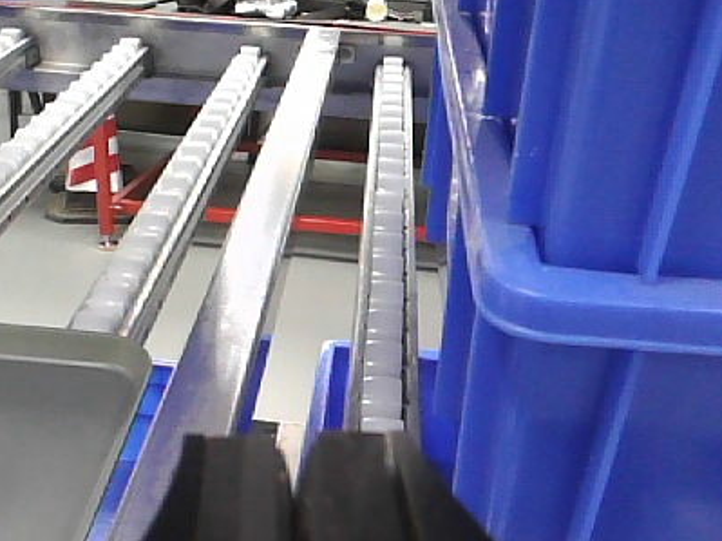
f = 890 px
- Tell me how far it is between the spot at pixel [654, 265] and the spot at pixel [491, 214].
Options: 0.028 metres | 0.053 metres
- 0.053 metres
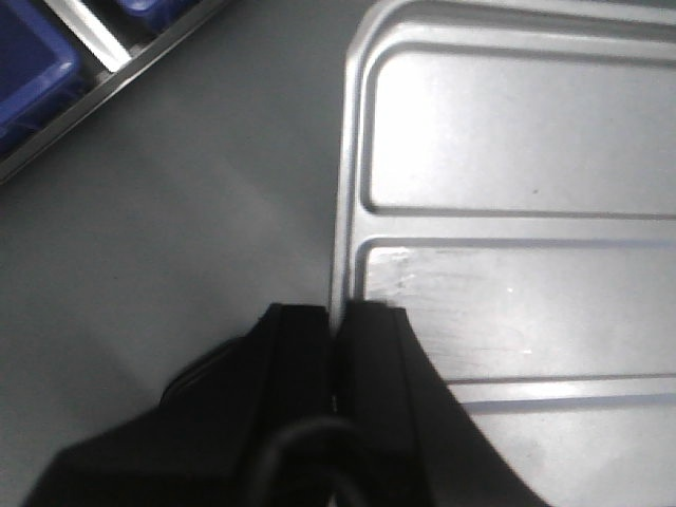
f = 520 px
- Tell me how far it is between the spot at pixel [64, 254] and the spot at pixel [48, 404].
Options: 0.264 metres | 0.170 metres
- 0.264 metres
